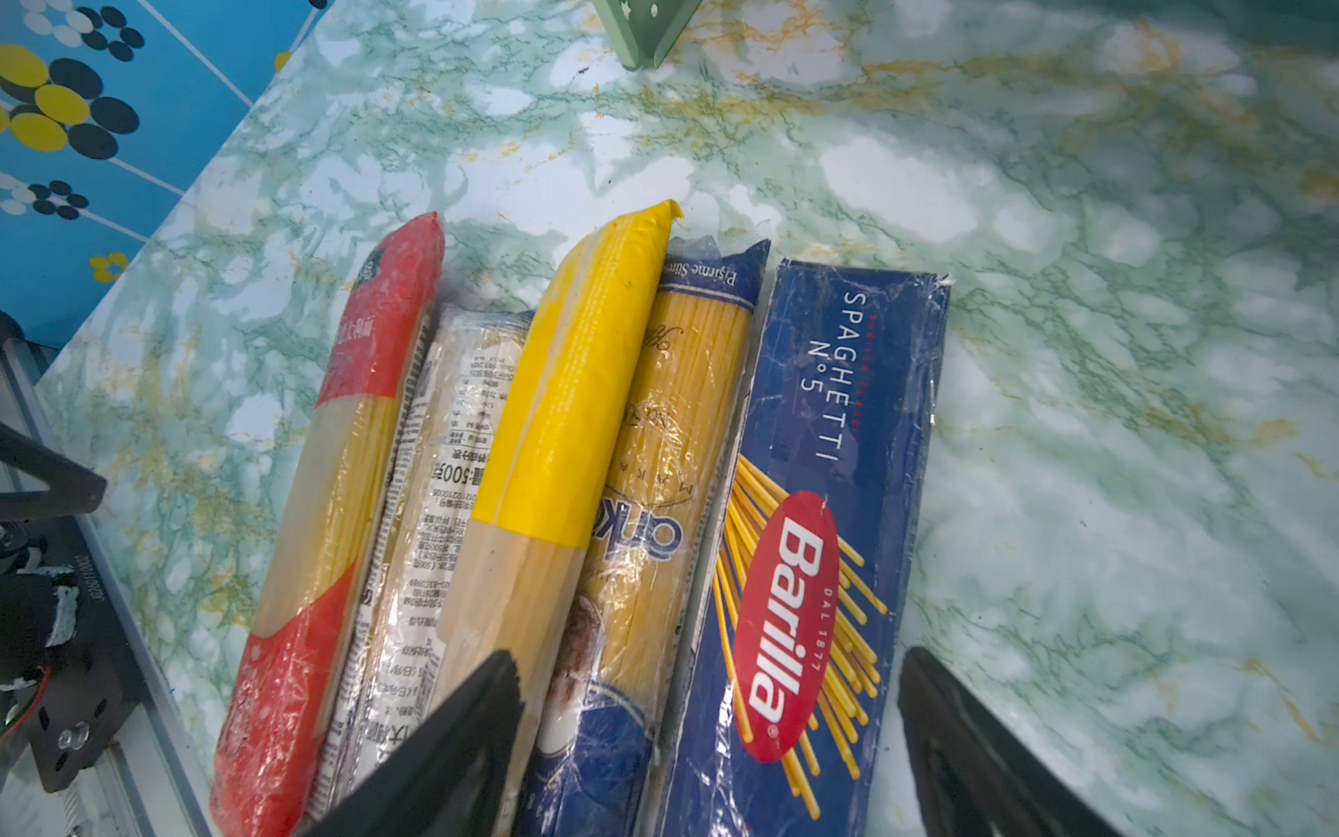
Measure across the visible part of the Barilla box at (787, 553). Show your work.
Real size ≈ 7.1 cm
Edges: (714, 539), (907, 576)
Apparent size = √((907 - 714)² + (576 - 539)²) = 197 px
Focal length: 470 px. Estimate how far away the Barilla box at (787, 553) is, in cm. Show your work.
Depth = focal length · real size / apparent size = 470 · 7.1 / 197 = 16.9 cm
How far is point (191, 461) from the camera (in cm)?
32.9
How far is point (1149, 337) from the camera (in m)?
0.191
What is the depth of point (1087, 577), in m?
0.177
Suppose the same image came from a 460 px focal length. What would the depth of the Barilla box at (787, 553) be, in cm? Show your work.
Depth = focal length · real size / apparent size = 460 · 7.1 / 197 = 16.6 cm
